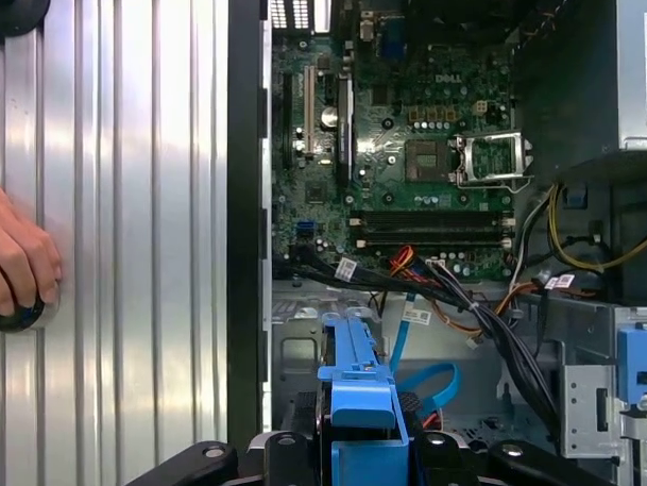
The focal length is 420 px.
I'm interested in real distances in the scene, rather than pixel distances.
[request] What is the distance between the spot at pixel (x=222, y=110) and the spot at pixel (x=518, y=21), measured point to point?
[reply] ~11.2 in
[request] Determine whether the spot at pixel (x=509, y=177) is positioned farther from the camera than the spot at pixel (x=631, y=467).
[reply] yes
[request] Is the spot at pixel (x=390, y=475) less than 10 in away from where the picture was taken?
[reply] yes
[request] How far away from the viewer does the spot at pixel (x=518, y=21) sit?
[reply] ~13.7 in
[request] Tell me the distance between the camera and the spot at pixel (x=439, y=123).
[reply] ~16.3 in
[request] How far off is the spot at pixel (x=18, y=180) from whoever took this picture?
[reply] ~17.0 in
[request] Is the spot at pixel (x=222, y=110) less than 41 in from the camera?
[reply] yes
